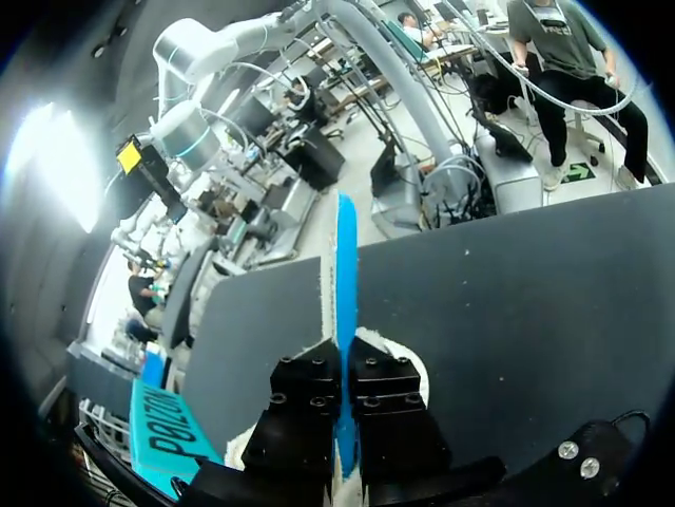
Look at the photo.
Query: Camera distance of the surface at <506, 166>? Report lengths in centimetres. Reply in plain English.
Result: The surface at <506, 166> is at a depth of 63.8 cm.
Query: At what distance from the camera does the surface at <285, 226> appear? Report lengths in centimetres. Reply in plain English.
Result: From where the picture was taken, the surface at <285, 226> is about 202.2 cm away.
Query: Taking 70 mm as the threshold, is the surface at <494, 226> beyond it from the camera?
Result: Yep
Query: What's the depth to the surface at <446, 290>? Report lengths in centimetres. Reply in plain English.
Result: The camera sees the surface at <446, 290> at a depth of 17.4 cm.
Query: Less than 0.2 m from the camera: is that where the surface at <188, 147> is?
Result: Nope
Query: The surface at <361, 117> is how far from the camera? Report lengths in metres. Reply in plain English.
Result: The camera sees the surface at <361, 117> at a depth of 2.821 m.
